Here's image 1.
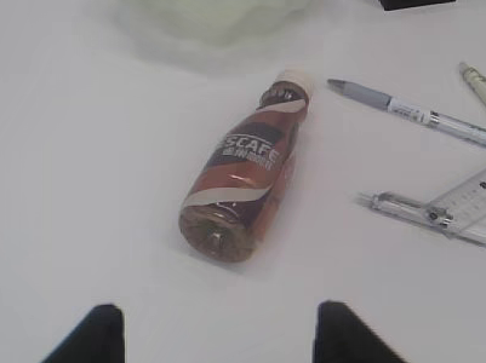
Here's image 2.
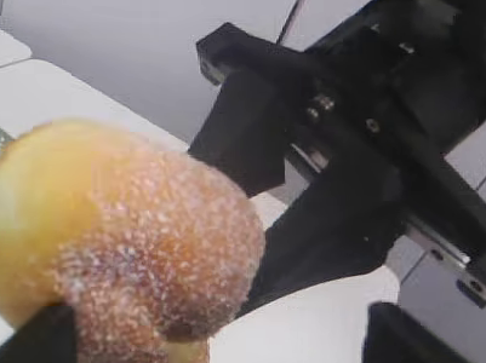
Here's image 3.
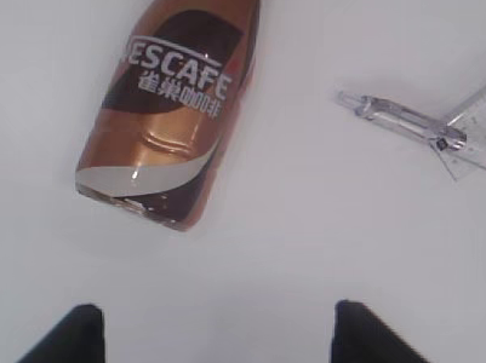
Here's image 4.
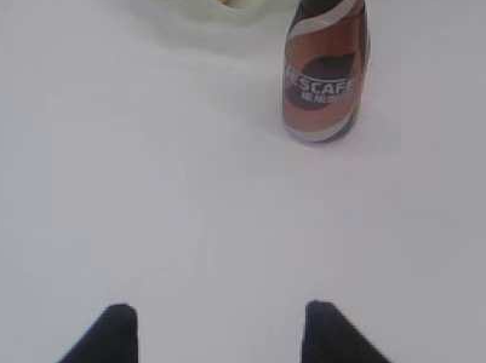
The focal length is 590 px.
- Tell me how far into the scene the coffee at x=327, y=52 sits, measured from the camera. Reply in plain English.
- Approximately 386mm.
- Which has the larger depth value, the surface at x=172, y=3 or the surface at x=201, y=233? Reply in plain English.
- the surface at x=172, y=3
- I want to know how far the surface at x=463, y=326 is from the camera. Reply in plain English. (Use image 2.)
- 911mm, roughly.
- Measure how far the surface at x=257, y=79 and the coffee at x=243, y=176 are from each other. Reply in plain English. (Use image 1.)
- That's roughly 171mm.
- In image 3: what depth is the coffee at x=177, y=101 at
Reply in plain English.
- Its depth is about 236mm.
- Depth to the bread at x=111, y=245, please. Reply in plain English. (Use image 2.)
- Depth: 118mm.
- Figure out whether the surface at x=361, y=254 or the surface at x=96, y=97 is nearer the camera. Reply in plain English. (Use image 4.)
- The surface at x=361, y=254.
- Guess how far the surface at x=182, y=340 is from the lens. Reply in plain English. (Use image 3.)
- About 291mm.
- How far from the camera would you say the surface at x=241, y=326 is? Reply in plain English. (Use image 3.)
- 296mm or so.
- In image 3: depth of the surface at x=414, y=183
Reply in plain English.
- It's about 309mm away.
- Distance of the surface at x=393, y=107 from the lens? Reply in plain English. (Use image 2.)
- I'd say 210mm.
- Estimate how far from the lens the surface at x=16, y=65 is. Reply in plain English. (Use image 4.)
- Depth: 519mm.
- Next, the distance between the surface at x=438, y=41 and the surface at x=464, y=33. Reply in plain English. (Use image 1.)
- Somewhere around 30mm.
